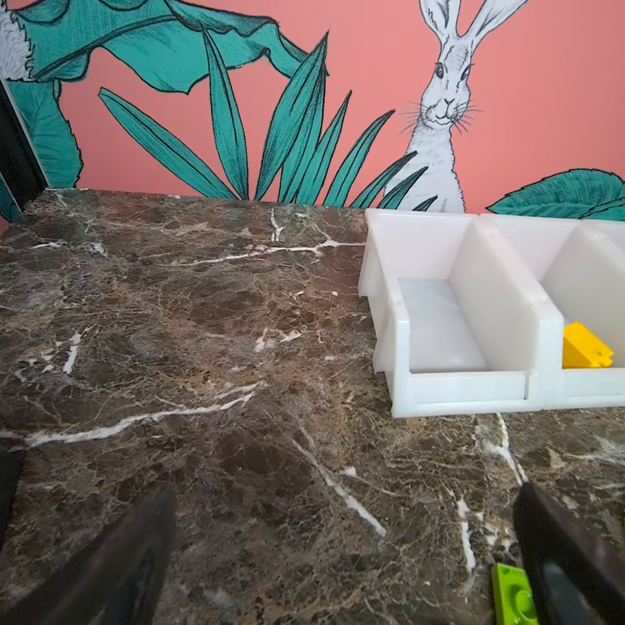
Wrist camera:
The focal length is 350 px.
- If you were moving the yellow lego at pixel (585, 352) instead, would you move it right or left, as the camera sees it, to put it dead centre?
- Left.
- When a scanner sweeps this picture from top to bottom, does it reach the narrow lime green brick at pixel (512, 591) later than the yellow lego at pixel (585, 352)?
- Yes.
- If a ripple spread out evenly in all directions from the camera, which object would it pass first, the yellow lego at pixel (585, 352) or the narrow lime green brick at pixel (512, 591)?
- The narrow lime green brick.
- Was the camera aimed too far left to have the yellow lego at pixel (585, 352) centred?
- Yes.
